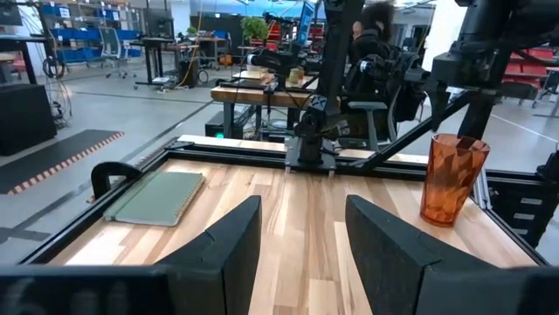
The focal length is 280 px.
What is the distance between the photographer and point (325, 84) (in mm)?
627

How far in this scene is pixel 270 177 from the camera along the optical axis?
0.666 metres

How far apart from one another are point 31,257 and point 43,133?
3318 mm

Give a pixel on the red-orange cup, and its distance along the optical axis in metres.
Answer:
[452,178], 0.485 metres

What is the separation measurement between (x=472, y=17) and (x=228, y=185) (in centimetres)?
51.9

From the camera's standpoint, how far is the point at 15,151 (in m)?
2.608

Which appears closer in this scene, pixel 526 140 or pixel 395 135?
pixel 395 135

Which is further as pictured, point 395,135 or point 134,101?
point 134,101

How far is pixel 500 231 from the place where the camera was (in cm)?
51.3

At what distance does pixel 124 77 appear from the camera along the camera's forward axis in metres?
5.828

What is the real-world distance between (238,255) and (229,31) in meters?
5.900

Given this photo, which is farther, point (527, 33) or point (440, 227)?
point (440, 227)

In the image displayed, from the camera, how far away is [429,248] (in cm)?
6.5

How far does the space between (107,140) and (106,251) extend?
10.318 feet

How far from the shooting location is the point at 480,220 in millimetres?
544

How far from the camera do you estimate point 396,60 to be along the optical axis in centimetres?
175.0

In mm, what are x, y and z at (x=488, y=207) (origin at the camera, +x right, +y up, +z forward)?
(430, -99, 581)

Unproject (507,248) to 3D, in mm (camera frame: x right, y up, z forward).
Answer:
(380, -148, 471)
